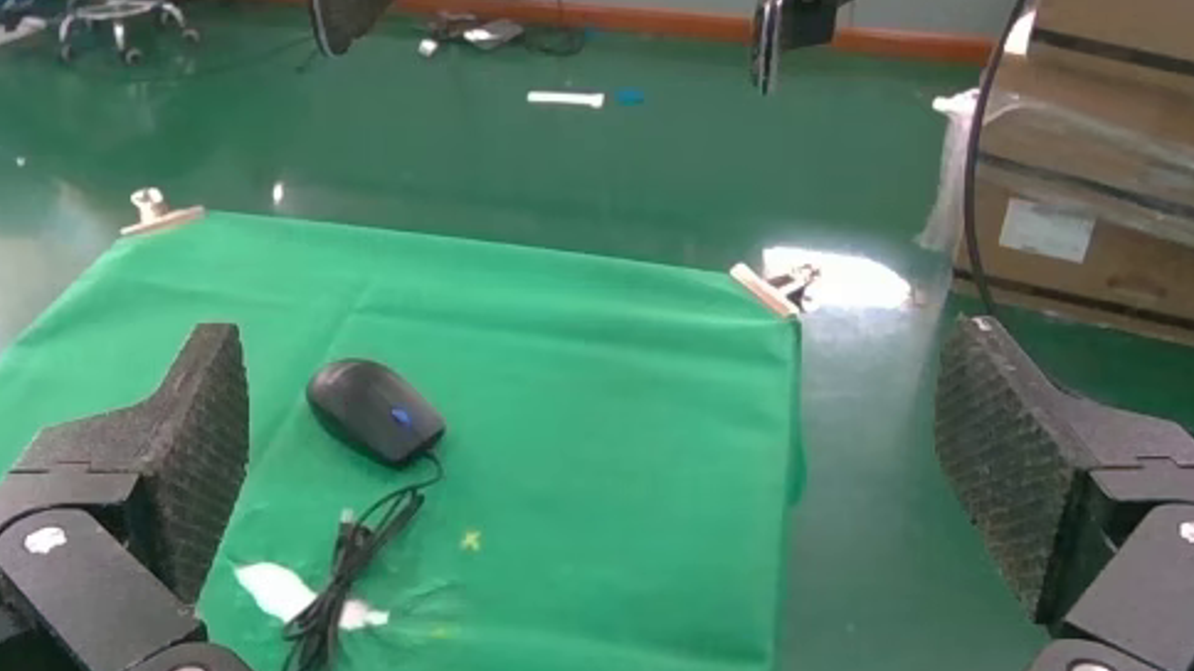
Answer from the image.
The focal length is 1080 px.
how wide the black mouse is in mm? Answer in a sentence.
For the black mouse, the width is 59mm.
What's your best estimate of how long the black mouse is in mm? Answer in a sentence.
At full length, the black mouse measures close to 93mm.
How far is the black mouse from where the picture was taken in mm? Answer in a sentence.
In this image, the depth of the black mouse is roughly 717mm.
